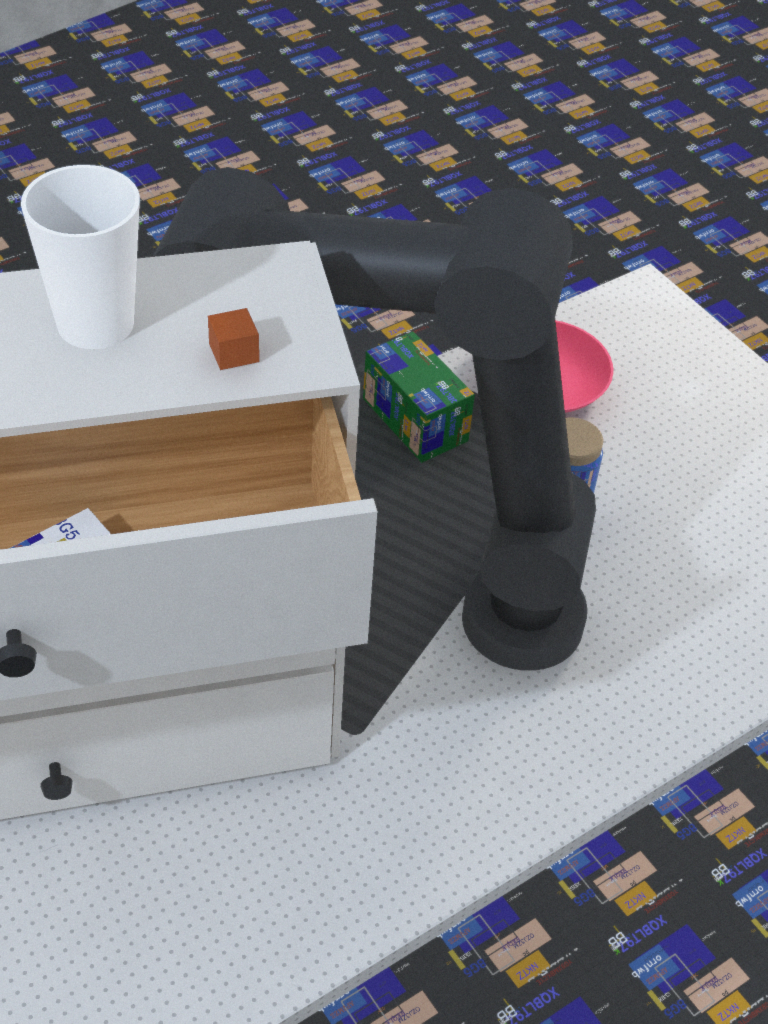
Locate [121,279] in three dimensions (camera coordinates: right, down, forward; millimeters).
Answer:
(-181, -161, 1041)

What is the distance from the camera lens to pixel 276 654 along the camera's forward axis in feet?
3.626

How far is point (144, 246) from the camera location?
3.352m

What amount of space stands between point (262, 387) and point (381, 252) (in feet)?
0.692

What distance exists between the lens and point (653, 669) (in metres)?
1.530

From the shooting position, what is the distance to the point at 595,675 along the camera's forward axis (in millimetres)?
1522

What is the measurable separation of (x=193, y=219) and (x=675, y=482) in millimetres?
705

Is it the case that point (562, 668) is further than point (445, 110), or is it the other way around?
point (445, 110)

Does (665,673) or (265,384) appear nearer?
(265,384)

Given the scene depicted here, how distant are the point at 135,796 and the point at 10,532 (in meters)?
0.336

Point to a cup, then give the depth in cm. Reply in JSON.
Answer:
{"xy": [89, 261], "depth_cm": 101.1}

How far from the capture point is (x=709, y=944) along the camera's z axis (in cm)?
232.2

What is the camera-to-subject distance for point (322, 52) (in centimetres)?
390.4

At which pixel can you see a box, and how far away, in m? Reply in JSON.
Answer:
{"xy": [418, 396], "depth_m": 1.663}

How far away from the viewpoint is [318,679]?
1.317 meters

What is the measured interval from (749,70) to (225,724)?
10.311 feet

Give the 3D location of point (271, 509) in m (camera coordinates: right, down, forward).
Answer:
(-0.090, -0.002, 1.201)

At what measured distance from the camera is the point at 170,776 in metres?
1.379

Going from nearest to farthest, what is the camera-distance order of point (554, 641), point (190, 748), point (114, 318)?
point (114, 318)
point (190, 748)
point (554, 641)
